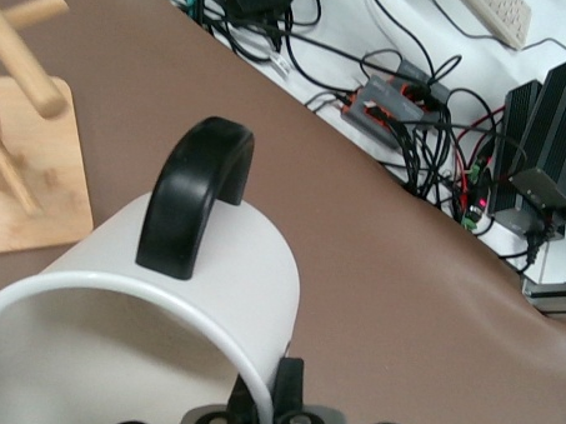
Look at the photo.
Input: whats closer to the camera the cup @ x=148, y=328 or pixel x=115, y=20
Output: cup @ x=148, y=328
Input: Not the pixel distance, the real one: how far is pixel x=178, y=55 from the cup @ x=148, y=328 in inches? Leave out the unit.
Output: 16.2
Input: quick q: pixel x=191, y=348 farther from cam than pixel x=370, y=176? True or false?
Output: false
Input: How far away does pixel x=544, y=249 sit from the point where this was shot in inches? Leave out the unit.
Output: 31.5
Input: What is the range offset of pixel x=546, y=43 behind pixel x=129, y=80 in inches? Leave out the unit.
Output: 15.9
